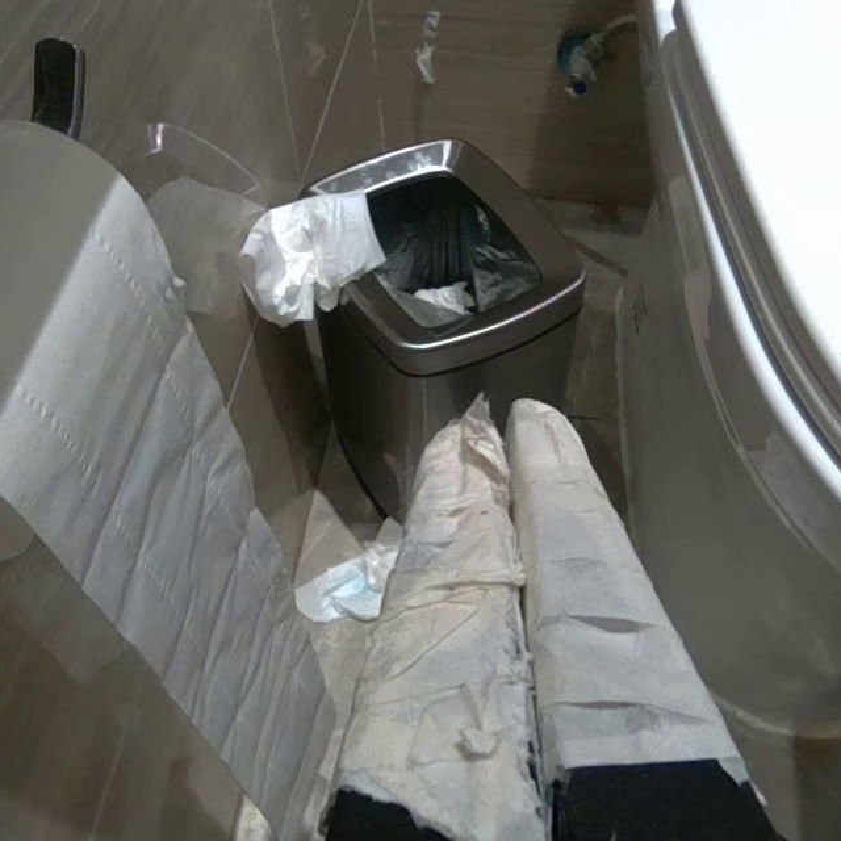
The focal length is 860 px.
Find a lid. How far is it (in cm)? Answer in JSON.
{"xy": [444, 168], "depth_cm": 77.8}
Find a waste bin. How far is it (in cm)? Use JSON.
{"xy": [421, 356], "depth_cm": 65.5}
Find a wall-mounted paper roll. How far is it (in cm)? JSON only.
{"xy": [5, 365], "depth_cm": 20.6}
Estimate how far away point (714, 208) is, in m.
0.512
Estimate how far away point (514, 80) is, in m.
1.060
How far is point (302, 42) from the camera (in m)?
0.756
